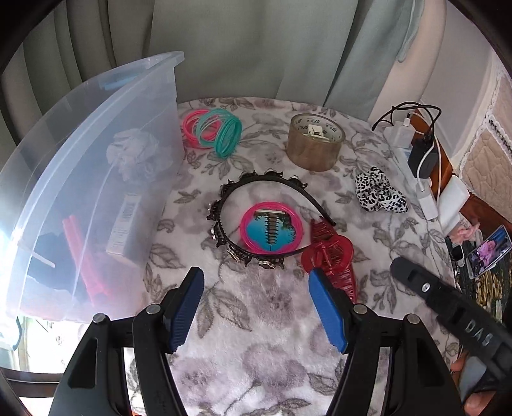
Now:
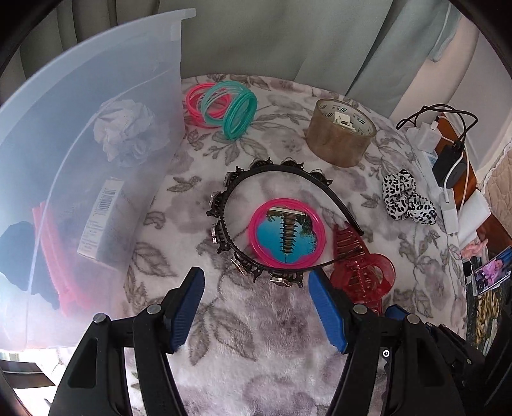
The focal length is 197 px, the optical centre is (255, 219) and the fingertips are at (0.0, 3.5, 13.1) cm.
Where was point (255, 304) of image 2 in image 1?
[248, 285]
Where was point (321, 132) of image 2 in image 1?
[296, 144]
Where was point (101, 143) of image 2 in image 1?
[117, 166]
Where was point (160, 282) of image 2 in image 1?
[173, 273]
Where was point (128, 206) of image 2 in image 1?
[144, 215]
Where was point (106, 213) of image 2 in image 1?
[129, 220]
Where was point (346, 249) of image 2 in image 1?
[321, 238]
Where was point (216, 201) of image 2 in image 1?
[214, 208]
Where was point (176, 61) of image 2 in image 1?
[173, 98]
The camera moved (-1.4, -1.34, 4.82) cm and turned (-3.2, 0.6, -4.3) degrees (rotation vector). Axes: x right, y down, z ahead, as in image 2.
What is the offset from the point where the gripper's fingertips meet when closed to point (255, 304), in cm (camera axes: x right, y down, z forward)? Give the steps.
Match in image 1: (248, 285)
Lens distortion: too large to triangulate
Depth: about 14.7 cm
Right of the camera: about 0.0 cm
Down from the camera: about 6.8 cm
Offset = (right, down, depth) - fingertips = (0.0, 6.8, 14.7) - (0.0, 3.5, 13.1) = (0.0, 3.3, 1.6) cm
Between the fingers? no
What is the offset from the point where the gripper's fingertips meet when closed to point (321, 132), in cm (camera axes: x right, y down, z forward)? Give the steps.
Match in image 1: (296, 144)
Lens distortion: too large to triangulate
Depth: about 20.8 cm
Right of the camera: about 7.8 cm
Down from the camera: about -10.3 cm
Offset = (right, down, depth) - fingertips = (7.8, -10.3, 20.8) - (0.0, 3.5, 13.1) = (7.8, -13.8, 7.7) cm
Between the fingers? no
